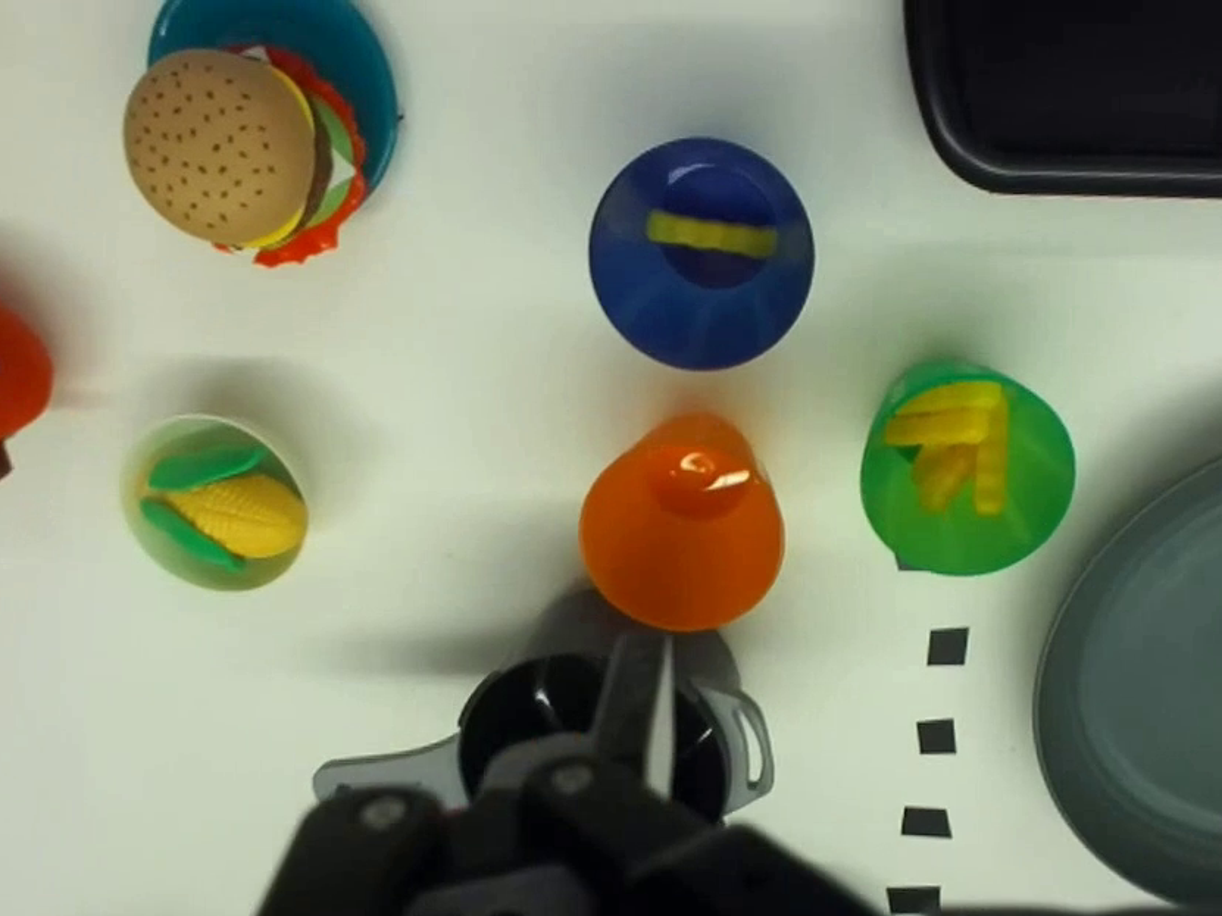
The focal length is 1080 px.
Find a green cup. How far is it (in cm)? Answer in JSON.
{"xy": [963, 538], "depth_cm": 41.1}
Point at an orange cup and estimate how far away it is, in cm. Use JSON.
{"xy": [683, 550], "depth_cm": 45.8}
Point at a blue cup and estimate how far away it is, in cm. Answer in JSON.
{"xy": [702, 322], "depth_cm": 42.4}
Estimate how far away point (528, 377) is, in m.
0.466
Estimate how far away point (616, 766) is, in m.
0.119
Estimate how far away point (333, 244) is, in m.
0.425
